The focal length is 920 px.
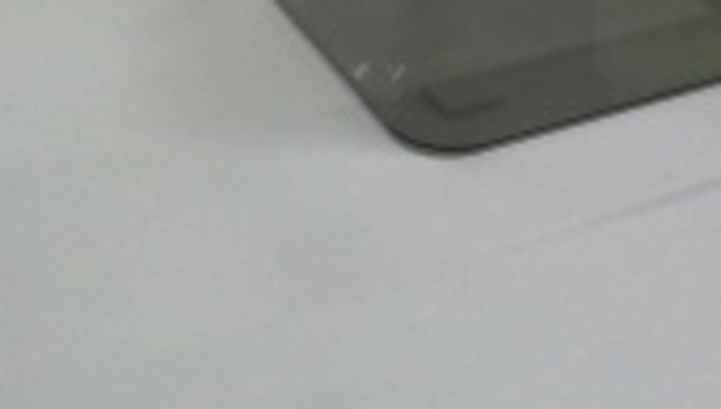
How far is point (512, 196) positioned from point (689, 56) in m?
0.081

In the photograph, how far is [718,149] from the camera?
28.3 cm

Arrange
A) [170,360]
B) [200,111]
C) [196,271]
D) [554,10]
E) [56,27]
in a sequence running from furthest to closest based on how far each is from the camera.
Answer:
[56,27], [200,111], [554,10], [196,271], [170,360]

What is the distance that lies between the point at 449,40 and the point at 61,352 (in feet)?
0.428

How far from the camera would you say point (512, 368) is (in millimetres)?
217

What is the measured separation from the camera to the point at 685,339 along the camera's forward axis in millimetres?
225

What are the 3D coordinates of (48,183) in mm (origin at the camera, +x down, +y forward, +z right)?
(-6, 266, -93)

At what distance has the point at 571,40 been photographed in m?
0.268

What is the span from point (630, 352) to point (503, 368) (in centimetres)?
3.0

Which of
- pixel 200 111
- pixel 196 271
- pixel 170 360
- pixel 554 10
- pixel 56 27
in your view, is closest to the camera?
pixel 170 360

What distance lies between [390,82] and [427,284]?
6.7 centimetres

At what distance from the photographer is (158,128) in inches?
11.34

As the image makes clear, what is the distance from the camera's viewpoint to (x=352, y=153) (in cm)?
27.9

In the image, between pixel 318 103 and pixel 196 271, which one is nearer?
pixel 196 271

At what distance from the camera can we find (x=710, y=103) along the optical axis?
0.301 metres

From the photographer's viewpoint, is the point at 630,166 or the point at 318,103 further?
the point at 318,103

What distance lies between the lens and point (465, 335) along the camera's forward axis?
0.734ft

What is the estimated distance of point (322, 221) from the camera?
0.836 feet

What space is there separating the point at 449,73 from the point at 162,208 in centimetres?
9.0

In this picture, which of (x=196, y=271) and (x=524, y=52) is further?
(x=524, y=52)

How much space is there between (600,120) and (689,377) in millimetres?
101

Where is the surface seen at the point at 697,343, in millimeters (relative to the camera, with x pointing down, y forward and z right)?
(32, 224, 78)

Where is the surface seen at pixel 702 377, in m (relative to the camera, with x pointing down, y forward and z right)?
(0.038, 0.216, 0.076)
